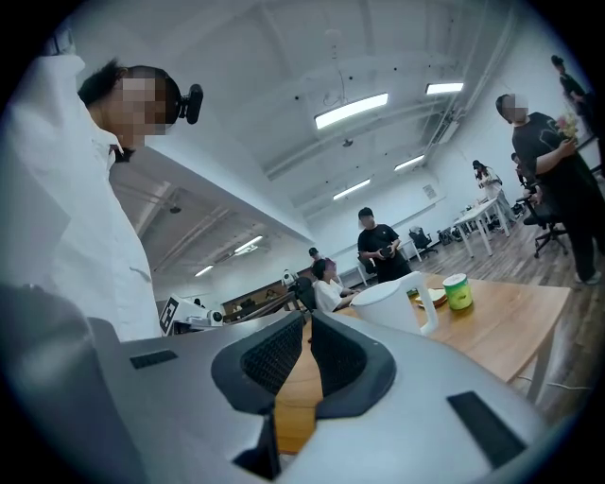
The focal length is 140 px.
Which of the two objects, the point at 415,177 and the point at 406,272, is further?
the point at 415,177

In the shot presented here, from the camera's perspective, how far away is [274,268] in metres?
5.604

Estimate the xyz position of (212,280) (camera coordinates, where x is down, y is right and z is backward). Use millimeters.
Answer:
(1955, -4450, -6186)

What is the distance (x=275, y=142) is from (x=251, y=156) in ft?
1.770

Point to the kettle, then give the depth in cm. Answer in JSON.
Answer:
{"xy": [392, 305], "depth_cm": 27.2}

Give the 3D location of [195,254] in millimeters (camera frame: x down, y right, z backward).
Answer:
(543, -4083, -4650)

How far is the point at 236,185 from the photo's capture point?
1.521 m

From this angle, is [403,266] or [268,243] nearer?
[403,266]

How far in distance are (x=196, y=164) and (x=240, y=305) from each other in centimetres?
602.3

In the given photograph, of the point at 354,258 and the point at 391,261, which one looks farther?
the point at 354,258

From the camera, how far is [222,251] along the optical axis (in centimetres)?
516.6

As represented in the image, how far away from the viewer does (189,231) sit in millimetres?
3439

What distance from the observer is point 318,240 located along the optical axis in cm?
529.7

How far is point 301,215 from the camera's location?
4955mm

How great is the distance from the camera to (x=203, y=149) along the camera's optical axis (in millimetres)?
1121

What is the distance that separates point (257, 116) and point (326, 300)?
2783 mm

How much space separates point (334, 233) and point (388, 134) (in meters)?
3.589

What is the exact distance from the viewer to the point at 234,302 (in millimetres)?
5708
